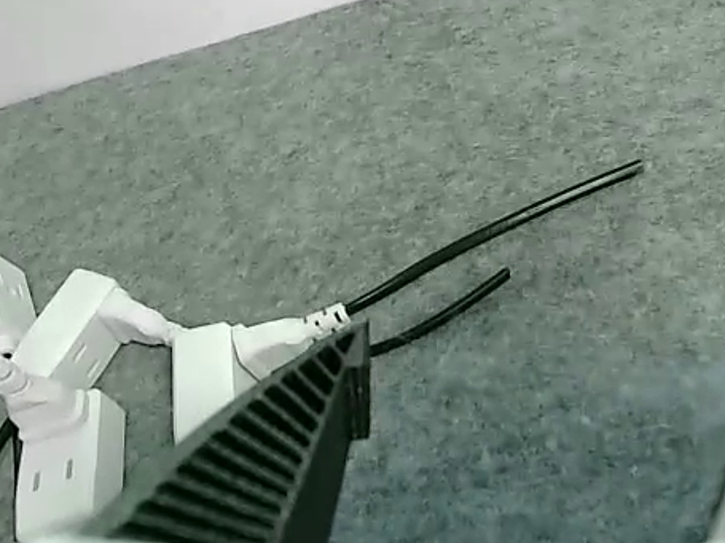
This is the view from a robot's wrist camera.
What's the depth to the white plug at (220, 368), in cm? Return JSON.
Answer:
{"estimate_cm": 23.7}
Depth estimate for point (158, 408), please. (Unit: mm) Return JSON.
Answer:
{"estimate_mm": 275}
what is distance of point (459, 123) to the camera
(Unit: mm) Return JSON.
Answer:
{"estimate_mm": 324}
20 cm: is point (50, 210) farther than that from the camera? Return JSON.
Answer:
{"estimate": true}
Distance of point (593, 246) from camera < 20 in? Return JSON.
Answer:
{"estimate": true}
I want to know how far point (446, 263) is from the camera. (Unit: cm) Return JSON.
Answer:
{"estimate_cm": 27.6}
